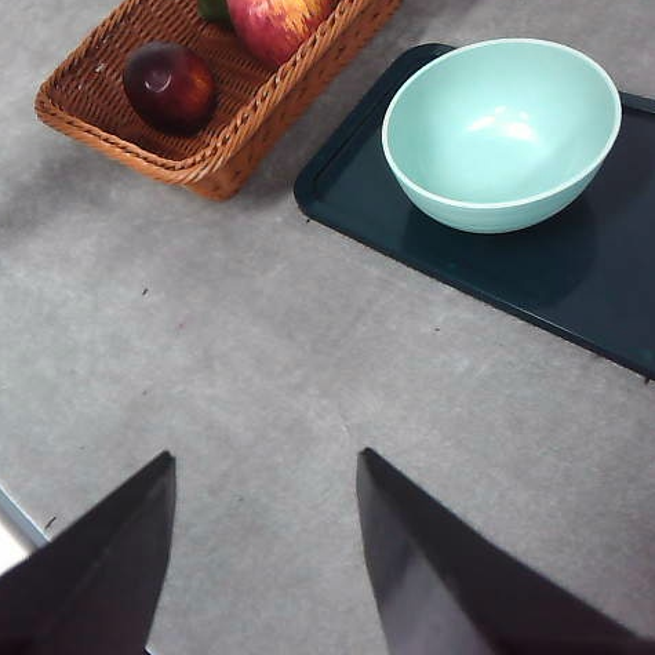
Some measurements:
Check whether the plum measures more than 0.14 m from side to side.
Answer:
no
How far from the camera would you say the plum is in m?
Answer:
0.445 m
